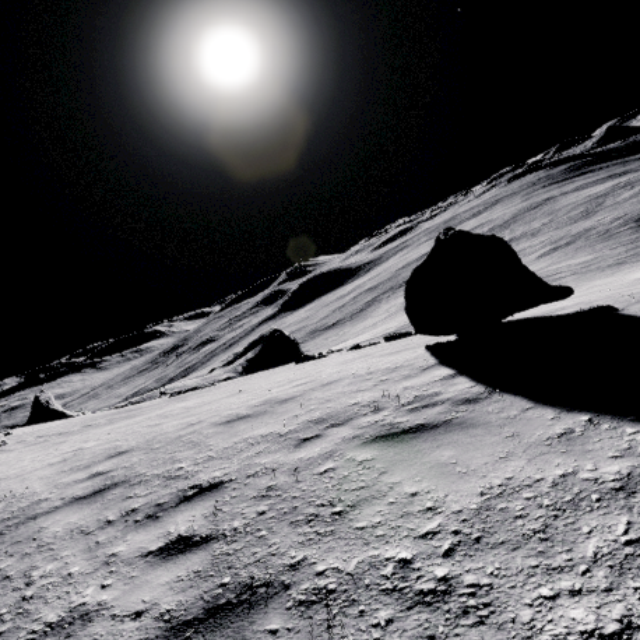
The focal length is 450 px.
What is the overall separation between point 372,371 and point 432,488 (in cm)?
507

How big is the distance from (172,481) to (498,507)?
160 inches

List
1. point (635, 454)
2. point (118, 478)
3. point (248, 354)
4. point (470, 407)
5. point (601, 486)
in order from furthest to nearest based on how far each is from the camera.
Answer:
point (248, 354) → point (118, 478) → point (470, 407) → point (635, 454) → point (601, 486)

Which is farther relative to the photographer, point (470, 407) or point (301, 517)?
point (470, 407)

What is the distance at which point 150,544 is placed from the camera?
13.6ft

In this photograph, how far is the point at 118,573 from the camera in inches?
150

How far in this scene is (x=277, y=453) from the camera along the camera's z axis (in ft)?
17.8

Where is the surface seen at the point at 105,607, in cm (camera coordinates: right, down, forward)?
(-159, 213, 340)

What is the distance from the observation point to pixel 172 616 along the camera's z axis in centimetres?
303

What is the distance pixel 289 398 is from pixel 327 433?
2.93 metres

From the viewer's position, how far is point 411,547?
2943 mm

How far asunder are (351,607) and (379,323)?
166 ft

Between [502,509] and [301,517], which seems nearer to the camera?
[502,509]

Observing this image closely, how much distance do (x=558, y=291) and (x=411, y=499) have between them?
22.3ft

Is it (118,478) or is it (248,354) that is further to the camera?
(248,354)

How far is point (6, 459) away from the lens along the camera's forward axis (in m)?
13.4

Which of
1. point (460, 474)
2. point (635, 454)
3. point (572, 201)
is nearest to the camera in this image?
point (635, 454)

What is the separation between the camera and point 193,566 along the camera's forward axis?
3552 millimetres

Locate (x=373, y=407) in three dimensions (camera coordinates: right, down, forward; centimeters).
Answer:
(73, 118, 609)

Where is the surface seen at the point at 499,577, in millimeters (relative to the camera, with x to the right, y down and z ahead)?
(967, 1388, 2463)

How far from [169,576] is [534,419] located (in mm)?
3342

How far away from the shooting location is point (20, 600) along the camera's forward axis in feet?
12.8

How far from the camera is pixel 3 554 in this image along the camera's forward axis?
5053 millimetres
